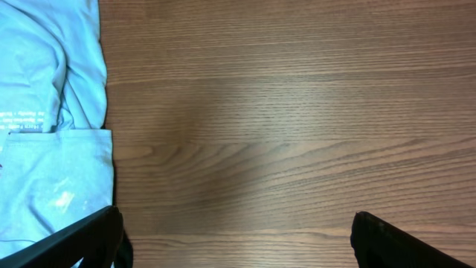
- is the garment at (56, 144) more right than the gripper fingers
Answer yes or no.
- No
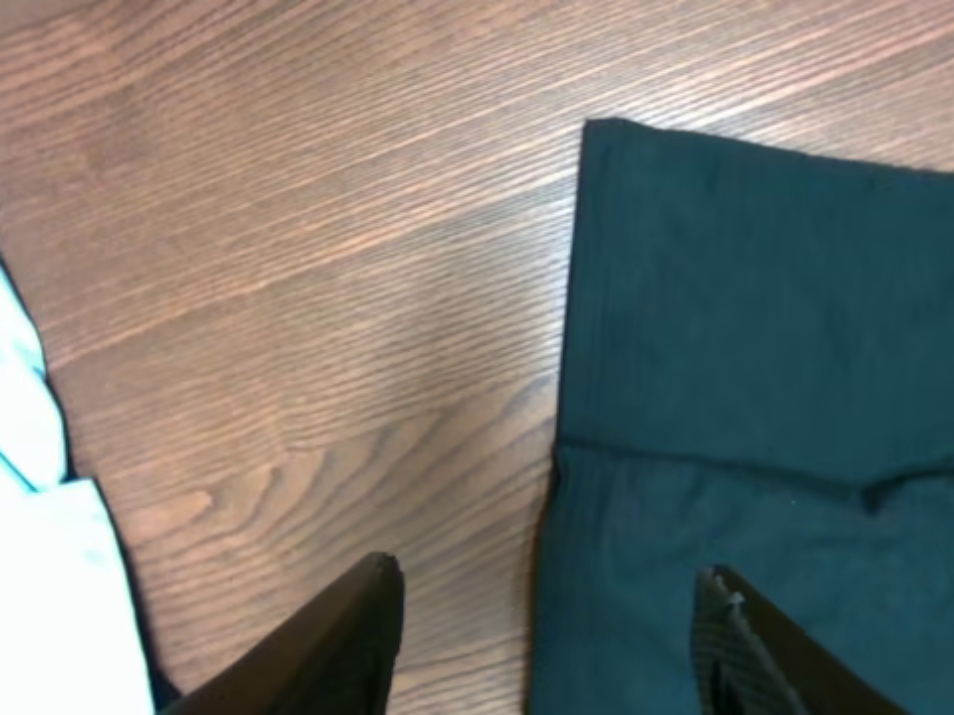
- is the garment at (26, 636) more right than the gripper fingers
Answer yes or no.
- No
